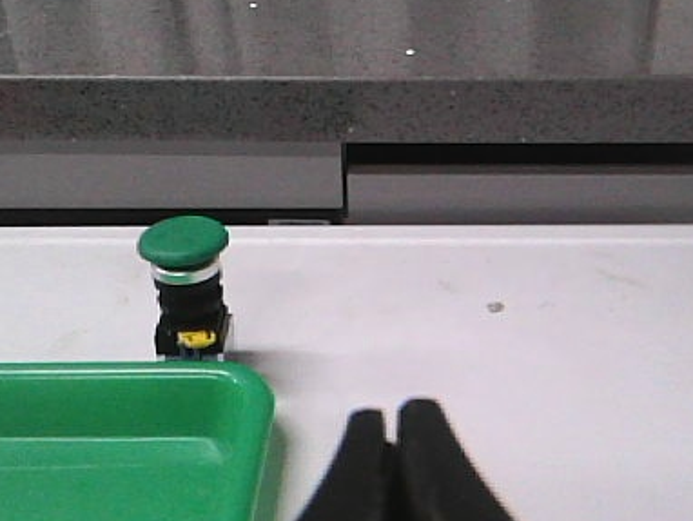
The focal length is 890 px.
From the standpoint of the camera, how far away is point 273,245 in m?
0.541

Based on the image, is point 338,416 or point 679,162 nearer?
point 338,416

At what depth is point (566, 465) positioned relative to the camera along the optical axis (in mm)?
371

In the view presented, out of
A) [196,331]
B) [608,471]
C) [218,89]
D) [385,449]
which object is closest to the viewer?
[385,449]

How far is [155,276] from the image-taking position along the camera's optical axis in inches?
15.24

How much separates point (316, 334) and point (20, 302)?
16.6cm

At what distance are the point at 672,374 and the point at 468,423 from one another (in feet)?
0.343

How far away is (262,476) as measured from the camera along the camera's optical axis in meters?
0.344

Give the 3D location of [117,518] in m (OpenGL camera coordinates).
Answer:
(-0.088, -0.099, -0.355)

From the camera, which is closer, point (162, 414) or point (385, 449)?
point (385, 449)

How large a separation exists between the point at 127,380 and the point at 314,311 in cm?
11.9

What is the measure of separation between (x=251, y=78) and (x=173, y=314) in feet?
0.564

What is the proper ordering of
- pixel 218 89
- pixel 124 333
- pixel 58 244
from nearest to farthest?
pixel 124 333
pixel 218 89
pixel 58 244

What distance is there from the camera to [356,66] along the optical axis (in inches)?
20.50

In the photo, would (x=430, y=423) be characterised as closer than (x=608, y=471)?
Yes

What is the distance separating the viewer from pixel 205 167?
21.72 inches

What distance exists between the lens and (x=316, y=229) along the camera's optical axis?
21.93 inches

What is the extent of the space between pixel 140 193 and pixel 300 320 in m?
0.158

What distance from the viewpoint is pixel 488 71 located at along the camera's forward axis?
50.8 centimetres

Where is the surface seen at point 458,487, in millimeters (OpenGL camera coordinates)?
(11, -23, -91)

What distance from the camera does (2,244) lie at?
0.554m

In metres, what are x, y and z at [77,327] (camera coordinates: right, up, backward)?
(-0.139, -0.034, -0.473)

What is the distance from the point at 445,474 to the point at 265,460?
11.63 inches
